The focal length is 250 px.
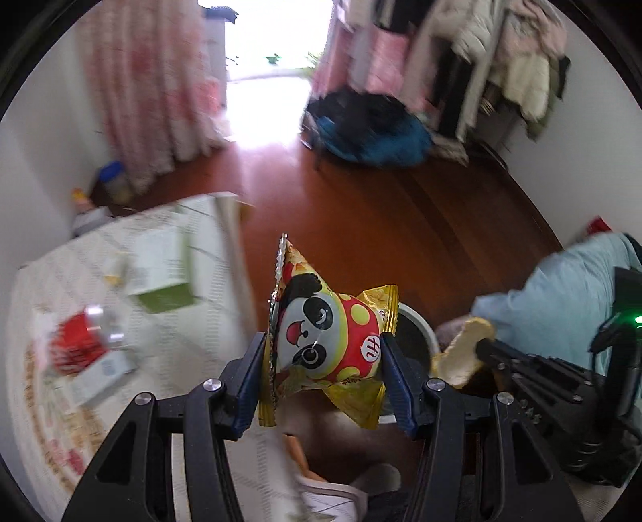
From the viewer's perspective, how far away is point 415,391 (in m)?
0.074

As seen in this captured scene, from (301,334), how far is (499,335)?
1.178ft

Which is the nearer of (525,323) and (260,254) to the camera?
(525,323)

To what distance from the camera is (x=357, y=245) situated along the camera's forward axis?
2.857ft

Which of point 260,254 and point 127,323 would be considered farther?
point 260,254

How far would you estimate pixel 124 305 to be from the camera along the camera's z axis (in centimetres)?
24.1

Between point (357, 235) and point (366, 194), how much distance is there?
235 mm

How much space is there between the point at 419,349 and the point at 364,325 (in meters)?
0.450

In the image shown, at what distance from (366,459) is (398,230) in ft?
2.687

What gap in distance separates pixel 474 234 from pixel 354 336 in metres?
1.160

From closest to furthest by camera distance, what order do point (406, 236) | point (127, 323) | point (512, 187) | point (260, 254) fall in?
point (127, 323)
point (260, 254)
point (406, 236)
point (512, 187)

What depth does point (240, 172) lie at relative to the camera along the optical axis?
985 mm

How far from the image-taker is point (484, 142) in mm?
1325

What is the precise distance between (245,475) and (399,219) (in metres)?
0.979

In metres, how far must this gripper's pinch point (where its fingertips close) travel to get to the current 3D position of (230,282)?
0.199

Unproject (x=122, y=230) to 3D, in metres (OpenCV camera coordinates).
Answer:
(-0.320, -0.067, 0.293)

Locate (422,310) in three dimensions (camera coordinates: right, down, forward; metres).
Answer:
(0.343, 0.132, 0.780)

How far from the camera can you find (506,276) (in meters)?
0.904

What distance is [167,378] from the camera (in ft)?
0.697

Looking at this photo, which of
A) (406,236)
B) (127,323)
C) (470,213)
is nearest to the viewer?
(127,323)

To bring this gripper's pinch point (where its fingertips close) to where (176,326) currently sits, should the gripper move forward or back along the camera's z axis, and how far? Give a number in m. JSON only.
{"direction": "forward", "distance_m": 0.112}

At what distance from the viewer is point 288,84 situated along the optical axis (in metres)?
1.627

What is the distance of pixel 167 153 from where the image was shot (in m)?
0.890

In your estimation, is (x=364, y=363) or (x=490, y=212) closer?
(x=364, y=363)

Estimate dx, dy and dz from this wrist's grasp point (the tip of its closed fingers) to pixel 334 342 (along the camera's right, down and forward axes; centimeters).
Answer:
(0.6, -0.6, -3.3)

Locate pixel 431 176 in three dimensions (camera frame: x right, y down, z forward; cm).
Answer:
(59.4, -51.7, 115.5)

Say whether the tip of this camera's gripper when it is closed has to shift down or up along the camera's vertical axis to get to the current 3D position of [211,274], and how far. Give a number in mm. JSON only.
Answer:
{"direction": "up", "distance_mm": 32}
